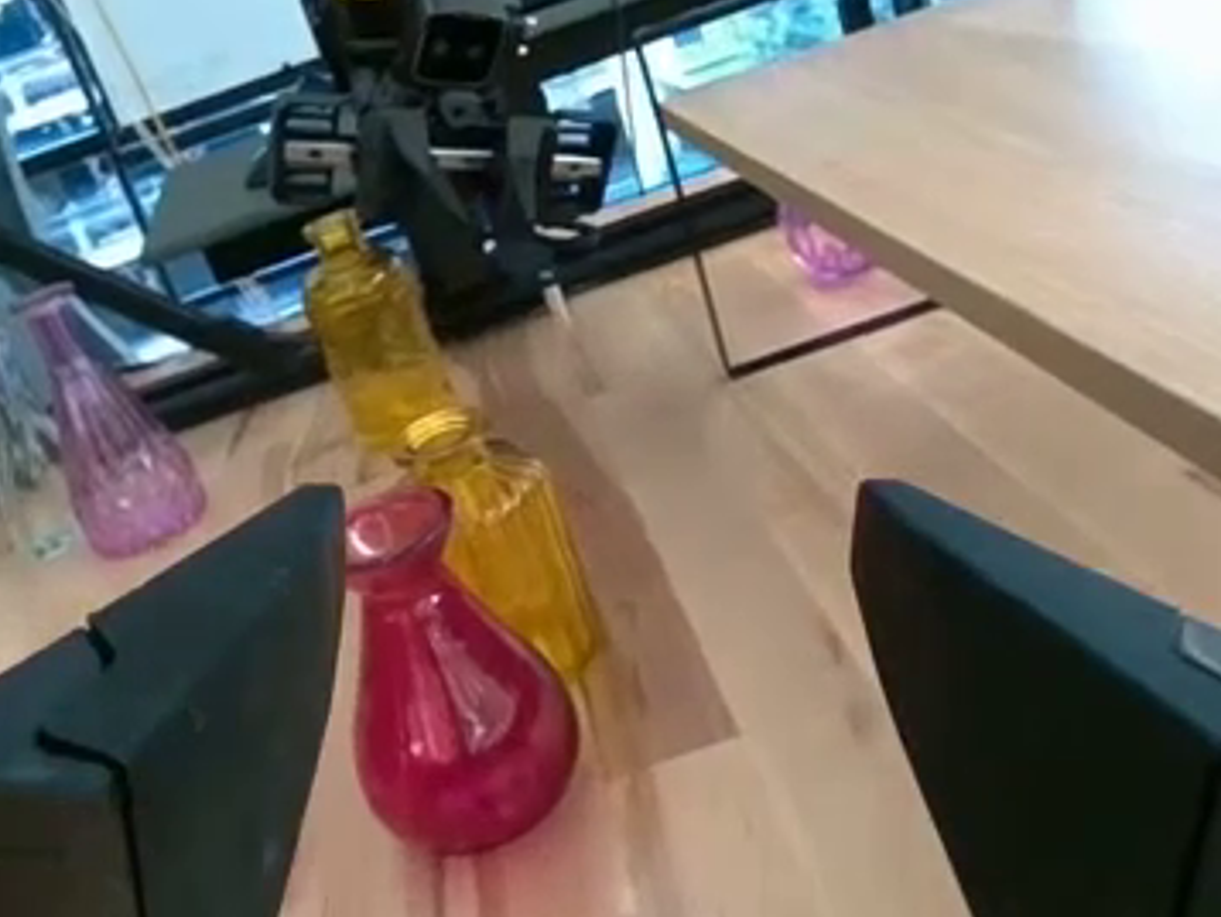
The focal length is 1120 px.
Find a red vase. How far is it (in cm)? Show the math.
Position in the image: (463, 723)
Endpoints: (359, 674), (544, 665)
Apparent size = sqrt((544 - 359)^2 + (674 - 665)^2) = 185 px
Real size ≈ 5.4 cm
Distance = focal length * real size / apparent size = 1120 * 5.4 / 185 = 32.7 cm
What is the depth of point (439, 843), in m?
0.320
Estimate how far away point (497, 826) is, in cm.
31.6
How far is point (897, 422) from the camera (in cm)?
47.9
